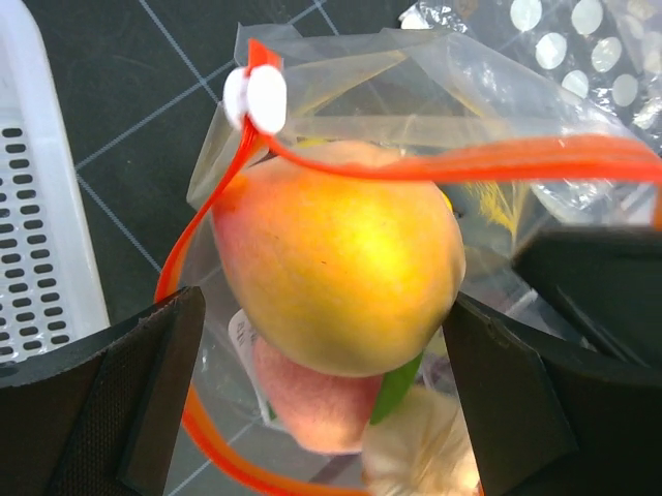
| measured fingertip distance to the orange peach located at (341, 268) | 4 cm |
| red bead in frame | 0 |
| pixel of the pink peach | (310, 408) |
